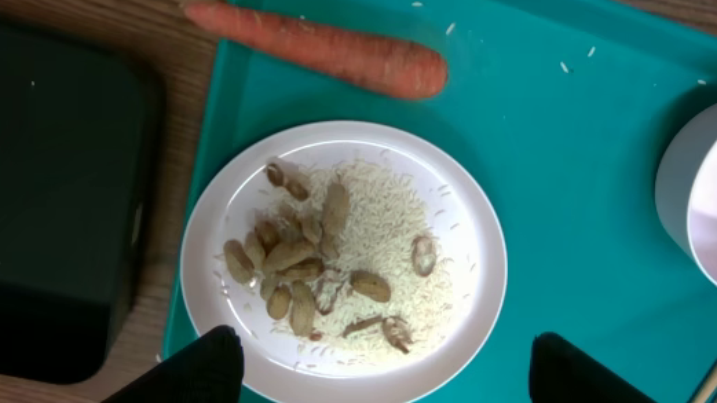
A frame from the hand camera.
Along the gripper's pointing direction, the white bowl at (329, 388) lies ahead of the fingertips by 5.2 in.
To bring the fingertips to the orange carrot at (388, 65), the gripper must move 0.0 in right, 1.3 in up and 6.0 in forward.
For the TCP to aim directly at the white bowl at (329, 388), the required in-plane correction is 1.5 in left and 6.6 in down.
